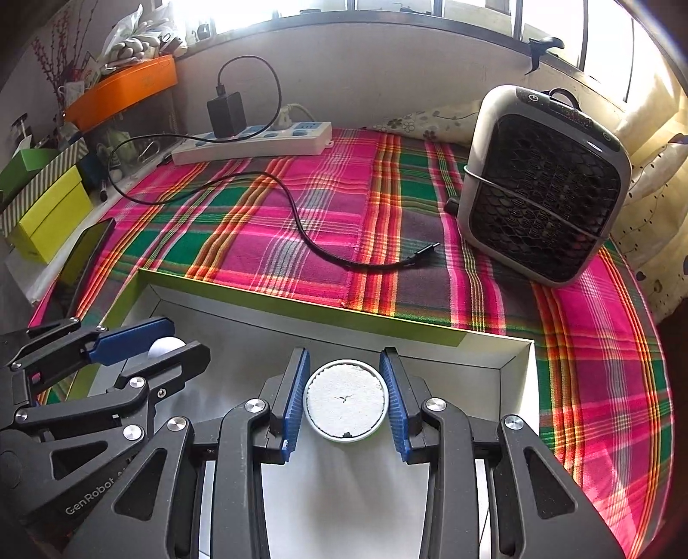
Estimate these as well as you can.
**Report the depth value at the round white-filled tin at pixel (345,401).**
about 9.6 centimetres

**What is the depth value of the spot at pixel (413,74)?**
about 30.8 centimetres

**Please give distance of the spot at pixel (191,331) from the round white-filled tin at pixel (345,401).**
about 11.4 centimetres

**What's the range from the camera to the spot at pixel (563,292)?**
about 16.4 centimetres

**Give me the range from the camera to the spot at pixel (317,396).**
about 9.7 centimetres

